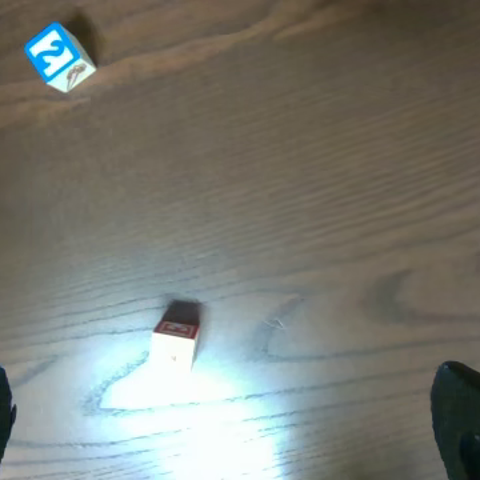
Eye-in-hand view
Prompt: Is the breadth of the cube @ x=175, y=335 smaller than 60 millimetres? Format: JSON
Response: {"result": true}

